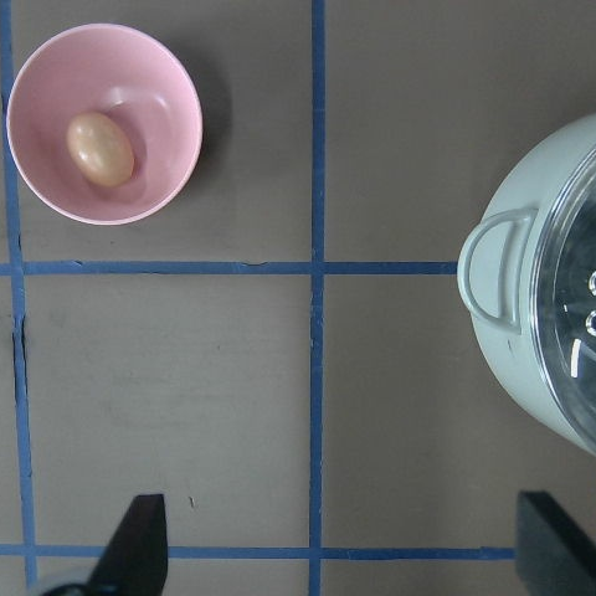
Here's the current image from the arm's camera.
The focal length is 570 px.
> Depth of the egg seen at <99, 149> from the viewer? No need to be exact.
Approx. 0.41 meters
> Would you mind estimating how wide the egg seen at <99, 149> is? No need to be exact.
Approx. 0.06 meters
